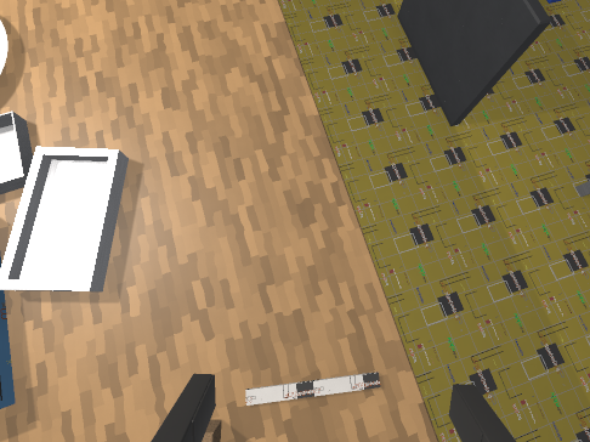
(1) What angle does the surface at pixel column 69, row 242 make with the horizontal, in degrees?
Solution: 0
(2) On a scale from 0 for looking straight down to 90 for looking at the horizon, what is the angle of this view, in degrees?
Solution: 15
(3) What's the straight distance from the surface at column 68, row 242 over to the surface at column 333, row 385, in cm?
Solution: 29
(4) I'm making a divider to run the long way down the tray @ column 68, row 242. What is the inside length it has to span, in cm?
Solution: 13
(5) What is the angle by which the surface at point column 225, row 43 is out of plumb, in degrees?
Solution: 90
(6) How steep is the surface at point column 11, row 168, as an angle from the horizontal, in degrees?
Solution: 0
